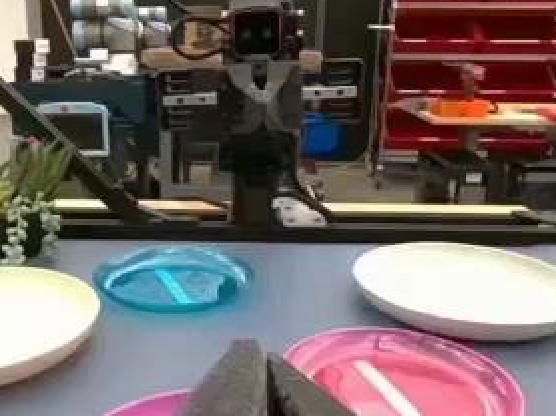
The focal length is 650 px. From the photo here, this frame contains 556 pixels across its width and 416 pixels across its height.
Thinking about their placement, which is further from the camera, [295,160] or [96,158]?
[96,158]

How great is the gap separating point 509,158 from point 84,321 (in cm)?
283.4

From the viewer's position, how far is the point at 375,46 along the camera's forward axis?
4.470 metres

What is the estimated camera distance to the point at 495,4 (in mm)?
4301

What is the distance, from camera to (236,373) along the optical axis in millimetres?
90

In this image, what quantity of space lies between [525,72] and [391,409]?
431.7 cm

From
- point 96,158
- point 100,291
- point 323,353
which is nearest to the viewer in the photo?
point 323,353

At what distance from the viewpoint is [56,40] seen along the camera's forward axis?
3169 millimetres

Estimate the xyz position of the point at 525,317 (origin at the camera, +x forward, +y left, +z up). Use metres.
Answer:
(0.568, -0.204, -0.093)

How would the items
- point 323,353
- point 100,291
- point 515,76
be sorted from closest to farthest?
point 323,353, point 100,291, point 515,76

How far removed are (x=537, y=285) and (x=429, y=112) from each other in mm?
2578

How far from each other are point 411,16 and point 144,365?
4225 millimetres

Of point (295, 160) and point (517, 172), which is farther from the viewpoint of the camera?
point (517, 172)

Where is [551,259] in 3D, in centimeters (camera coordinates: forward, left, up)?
(73.1, -28.7, -5.7)

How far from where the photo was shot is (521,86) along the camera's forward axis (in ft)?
14.425

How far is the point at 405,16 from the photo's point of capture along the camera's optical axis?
14.320ft

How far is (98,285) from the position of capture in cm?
59.2

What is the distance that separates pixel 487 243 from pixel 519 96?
12.407ft

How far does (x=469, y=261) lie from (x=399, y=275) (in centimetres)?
7.9

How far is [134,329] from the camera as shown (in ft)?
1.703

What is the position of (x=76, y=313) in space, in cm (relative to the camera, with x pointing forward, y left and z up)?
(50.0, 16.2, -8.5)

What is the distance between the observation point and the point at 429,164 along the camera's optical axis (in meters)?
3.217

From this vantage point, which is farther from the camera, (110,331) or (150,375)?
(110,331)
